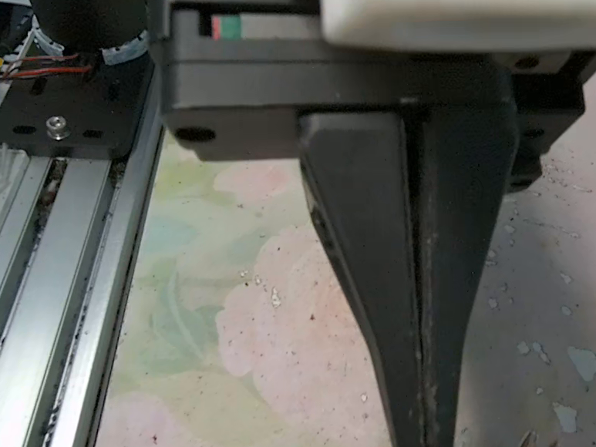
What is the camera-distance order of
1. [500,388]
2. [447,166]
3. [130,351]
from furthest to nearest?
1. [130,351]
2. [500,388]
3. [447,166]

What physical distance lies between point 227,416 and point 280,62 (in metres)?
0.20

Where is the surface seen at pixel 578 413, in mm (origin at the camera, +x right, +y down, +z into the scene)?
(153, 100, 261)

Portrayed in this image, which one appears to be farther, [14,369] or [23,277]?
[23,277]

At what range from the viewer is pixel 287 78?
105mm

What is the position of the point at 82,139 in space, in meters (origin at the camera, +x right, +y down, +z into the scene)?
(-0.118, -0.047, 0.356)

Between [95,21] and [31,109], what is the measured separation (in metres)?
0.06

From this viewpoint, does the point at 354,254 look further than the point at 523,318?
No

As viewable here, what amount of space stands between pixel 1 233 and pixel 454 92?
0.949 feet

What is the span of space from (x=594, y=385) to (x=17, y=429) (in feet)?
0.93

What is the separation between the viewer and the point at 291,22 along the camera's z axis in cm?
10.8

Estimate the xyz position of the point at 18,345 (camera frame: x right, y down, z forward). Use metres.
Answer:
(-0.123, 0.053, 0.297)

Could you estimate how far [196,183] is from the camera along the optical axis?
0.35m

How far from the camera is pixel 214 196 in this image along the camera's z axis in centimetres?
34.6

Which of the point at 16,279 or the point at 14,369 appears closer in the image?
the point at 14,369

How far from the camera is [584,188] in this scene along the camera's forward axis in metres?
0.35

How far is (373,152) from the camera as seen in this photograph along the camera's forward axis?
0.10 meters

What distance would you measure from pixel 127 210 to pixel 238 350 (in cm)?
10.5

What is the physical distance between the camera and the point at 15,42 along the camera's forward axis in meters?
0.41

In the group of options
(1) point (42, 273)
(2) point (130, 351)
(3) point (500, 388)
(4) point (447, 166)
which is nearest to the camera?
(4) point (447, 166)

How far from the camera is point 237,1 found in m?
0.11

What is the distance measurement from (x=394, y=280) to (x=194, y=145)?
0.05 metres

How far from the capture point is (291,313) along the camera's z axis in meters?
0.30
